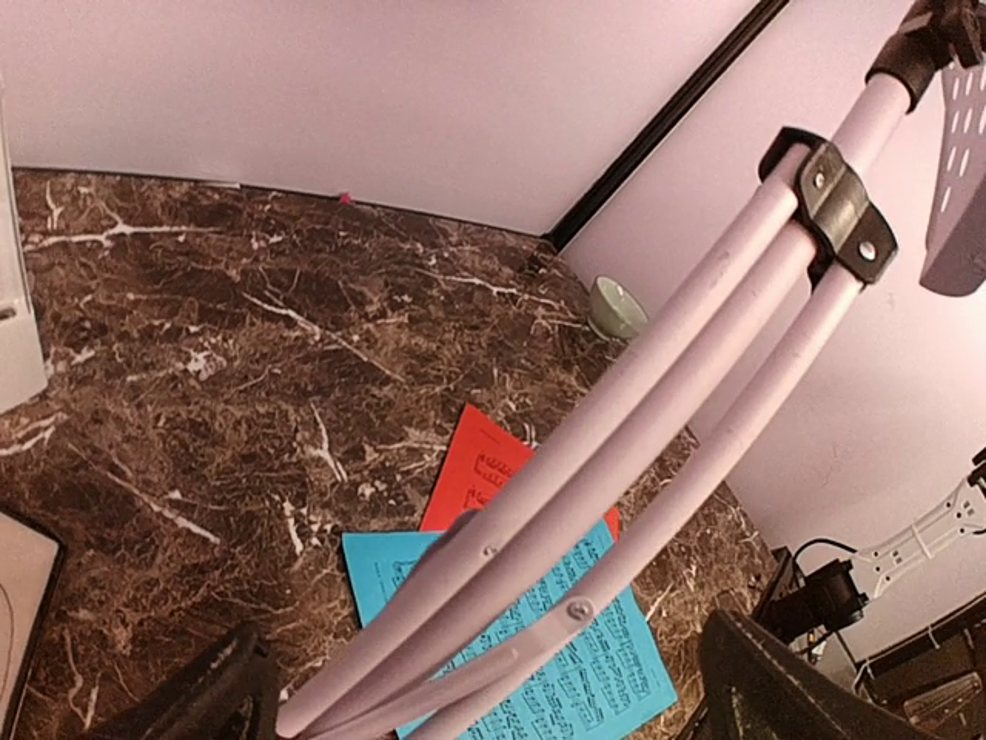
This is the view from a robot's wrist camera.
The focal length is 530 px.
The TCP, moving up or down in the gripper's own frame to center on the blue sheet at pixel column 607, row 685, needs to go 31 cm down.
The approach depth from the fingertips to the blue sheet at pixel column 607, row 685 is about 18 cm.
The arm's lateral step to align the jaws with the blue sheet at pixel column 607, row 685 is 10 cm right.
